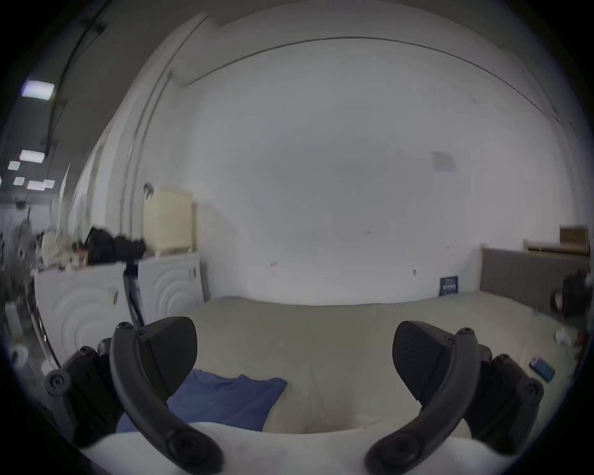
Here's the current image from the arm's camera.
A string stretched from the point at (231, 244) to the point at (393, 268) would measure 47.7 inches.
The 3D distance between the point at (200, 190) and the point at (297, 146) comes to 38.1 inches.
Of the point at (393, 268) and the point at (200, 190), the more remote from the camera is the point at (200, 190).
